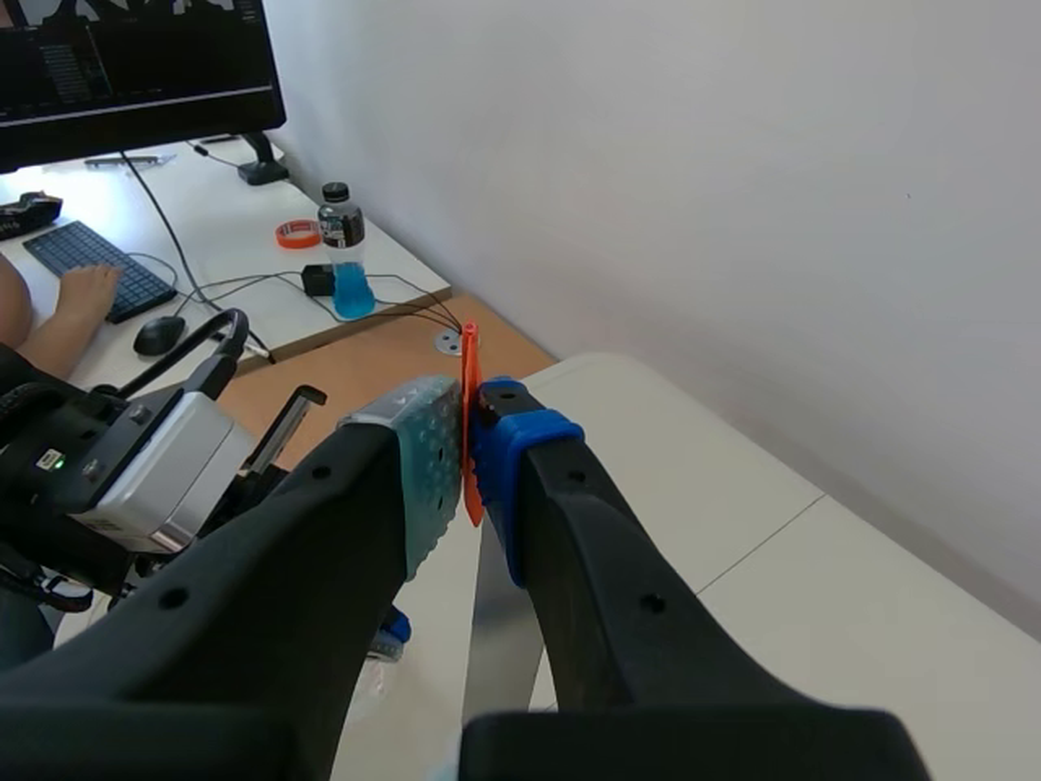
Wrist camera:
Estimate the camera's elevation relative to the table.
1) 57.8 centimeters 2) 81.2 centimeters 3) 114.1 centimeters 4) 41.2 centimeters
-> 4
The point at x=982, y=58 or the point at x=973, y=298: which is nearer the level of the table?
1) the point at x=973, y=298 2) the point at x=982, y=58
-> 1
